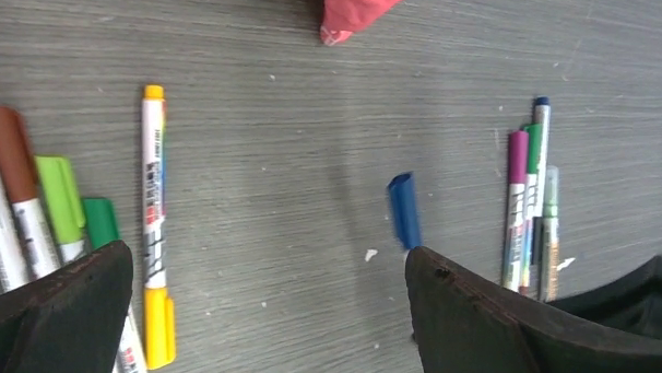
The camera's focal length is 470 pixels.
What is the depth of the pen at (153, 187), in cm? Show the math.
Real span ≈ 13.8 cm
Opposite edges: (149, 85), (161, 366)
Span in pixels = sqrt((161 - 149)^2 + (366 - 85)^2) = 281 px
Distance from the camera = focal length * real span / span in pixels = 470 * 13.8 / 281 = 23.1 cm
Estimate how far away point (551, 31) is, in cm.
40.1
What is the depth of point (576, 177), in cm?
42.8
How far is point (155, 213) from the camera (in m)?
0.23
